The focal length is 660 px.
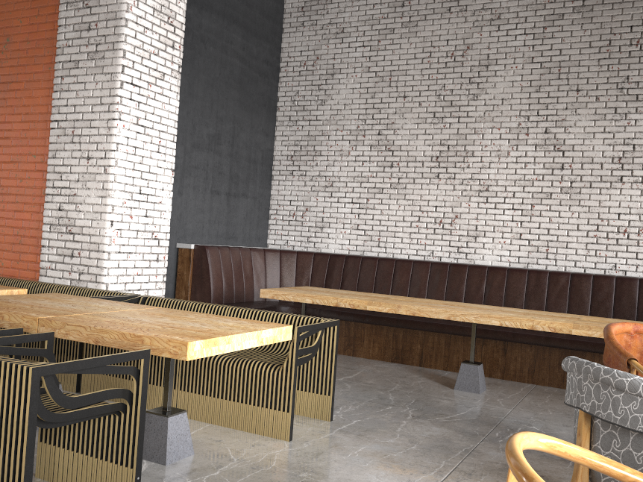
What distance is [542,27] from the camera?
25.2 ft

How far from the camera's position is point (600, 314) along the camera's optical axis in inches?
267

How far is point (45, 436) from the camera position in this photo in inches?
129

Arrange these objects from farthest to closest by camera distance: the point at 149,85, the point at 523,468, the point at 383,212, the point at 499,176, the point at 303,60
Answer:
1. the point at 303,60
2. the point at 383,212
3. the point at 499,176
4. the point at 149,85
5. the point at 523,468

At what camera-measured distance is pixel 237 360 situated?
14.4 feet

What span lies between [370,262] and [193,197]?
2242 millimetres

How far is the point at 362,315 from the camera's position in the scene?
745cm

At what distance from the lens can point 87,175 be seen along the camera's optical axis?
19.5 feet

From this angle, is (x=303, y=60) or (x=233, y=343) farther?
(x=303, y=60)

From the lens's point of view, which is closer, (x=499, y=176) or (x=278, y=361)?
(x=278, y=361)

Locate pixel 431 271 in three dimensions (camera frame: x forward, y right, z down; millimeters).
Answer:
(7664, 1275, 350)

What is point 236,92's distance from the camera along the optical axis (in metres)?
8.34

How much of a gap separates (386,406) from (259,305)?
2.60 metres

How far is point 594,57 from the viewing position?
24.2 ft

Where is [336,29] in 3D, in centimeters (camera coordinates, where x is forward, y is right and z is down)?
(887, 20, -284)

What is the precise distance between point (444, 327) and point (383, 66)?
3565 millimetres

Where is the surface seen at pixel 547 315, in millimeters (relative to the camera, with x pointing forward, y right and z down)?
(5973, 2044, 670)

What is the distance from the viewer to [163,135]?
6.35 m

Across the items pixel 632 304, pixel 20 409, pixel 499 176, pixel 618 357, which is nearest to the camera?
pixel 20 409

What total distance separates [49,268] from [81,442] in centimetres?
332

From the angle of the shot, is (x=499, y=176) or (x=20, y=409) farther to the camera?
(x=499, y=176)

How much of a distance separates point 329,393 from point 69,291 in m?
2.59

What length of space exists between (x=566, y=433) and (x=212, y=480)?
2748mm
